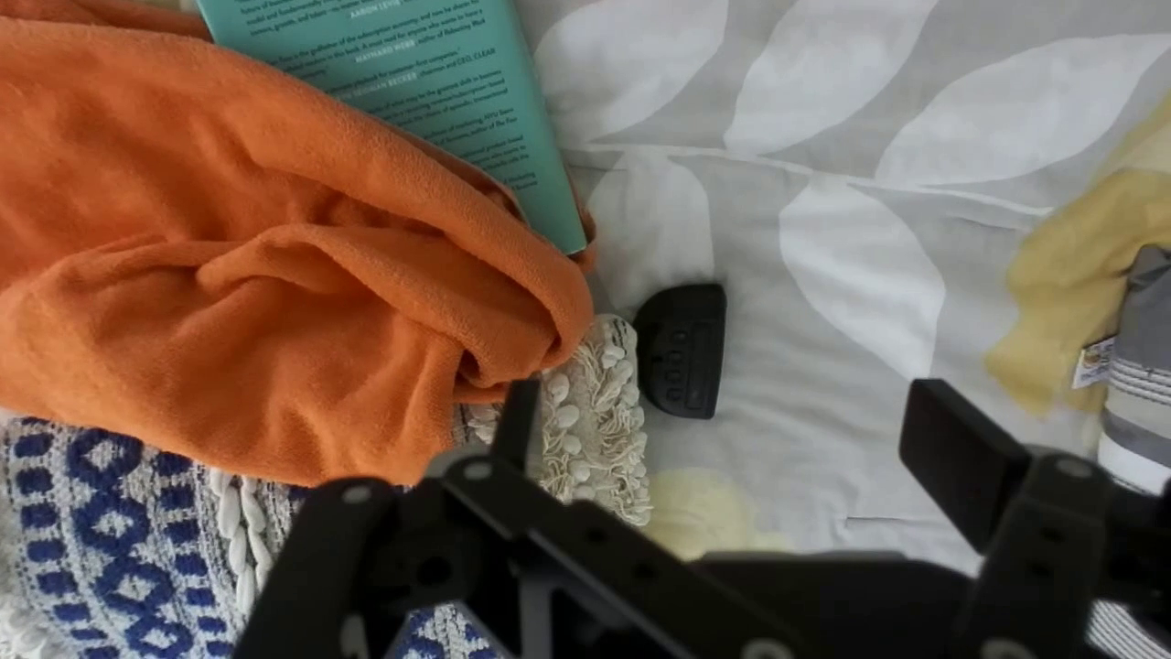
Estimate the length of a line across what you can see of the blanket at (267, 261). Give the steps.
Real span ≈ 20.1 cm
Edge pixels: (210, 465), (316, 89)
Span in the image = √((316 - 210)² + (465 - 89)²) = 391 px
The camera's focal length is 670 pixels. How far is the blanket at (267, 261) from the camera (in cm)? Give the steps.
Distance = focal length · real span / span in the image = 670 · 20.1 / 391 = 34.4 cm
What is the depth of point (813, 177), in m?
0.45
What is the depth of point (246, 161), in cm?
37.1
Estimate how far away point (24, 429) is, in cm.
37.8
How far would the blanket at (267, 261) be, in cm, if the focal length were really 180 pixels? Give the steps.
Distance = focal length · real span / span in the image = 180 · 20.1 / 391 = 9.3 cm
